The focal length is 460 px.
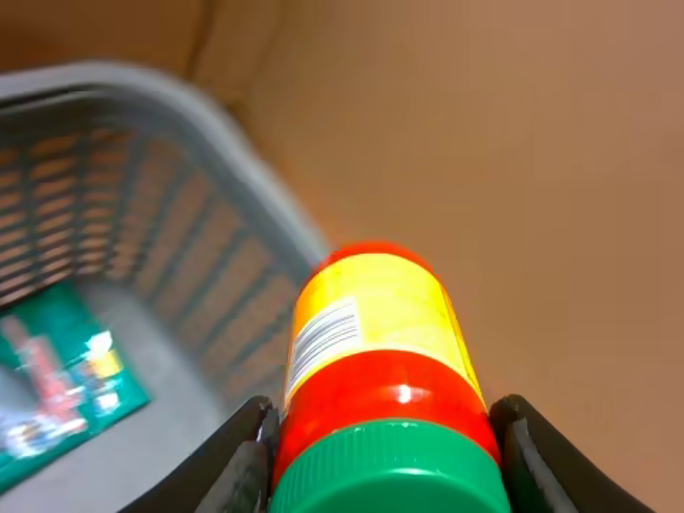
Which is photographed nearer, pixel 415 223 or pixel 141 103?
pixel 141 103

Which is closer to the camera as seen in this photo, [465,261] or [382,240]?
[465,261]

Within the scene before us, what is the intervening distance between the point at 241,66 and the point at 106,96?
0.416m

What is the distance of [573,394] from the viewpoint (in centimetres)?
60.3

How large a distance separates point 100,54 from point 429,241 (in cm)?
45.1

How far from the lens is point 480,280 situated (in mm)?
615

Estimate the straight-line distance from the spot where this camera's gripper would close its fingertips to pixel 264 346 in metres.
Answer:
0.321

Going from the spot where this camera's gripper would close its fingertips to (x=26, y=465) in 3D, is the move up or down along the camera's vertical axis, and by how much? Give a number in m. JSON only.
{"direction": "down", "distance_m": 0.134}

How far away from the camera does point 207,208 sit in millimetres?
365

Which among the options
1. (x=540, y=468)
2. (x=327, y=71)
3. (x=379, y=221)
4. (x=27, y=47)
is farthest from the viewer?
(x=379, y=221)

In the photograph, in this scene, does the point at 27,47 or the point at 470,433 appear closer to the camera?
the point at 470,433

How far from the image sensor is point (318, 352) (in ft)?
0.312

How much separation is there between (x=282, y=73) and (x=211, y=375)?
42.5 centimetres

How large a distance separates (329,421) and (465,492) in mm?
24

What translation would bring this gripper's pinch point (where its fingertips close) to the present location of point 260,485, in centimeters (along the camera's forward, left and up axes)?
(-1.5, 2.3, -0.5)

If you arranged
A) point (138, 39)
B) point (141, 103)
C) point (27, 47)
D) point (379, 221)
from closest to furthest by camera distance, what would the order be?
point (141, 103), point (27, 47), point (138, 39), point (379, 221)

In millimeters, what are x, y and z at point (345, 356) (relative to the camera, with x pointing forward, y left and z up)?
(89, -1, -19)

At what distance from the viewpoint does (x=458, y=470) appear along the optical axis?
66 millimetres

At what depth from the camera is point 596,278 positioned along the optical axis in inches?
19.99

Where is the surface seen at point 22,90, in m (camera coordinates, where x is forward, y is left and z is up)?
(0.274, 0.176, 0.092)

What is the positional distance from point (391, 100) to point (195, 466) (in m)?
0.561

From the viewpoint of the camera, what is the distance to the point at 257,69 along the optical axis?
2.282 feet

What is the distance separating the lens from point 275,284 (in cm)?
35.5

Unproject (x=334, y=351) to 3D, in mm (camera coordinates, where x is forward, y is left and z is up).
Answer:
(92, 1, -19)

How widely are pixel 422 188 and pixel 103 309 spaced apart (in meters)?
0.391

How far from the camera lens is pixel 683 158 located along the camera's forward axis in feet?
1.306

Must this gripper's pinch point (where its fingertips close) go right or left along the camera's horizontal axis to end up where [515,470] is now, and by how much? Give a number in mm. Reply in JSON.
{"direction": "right", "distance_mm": 20}
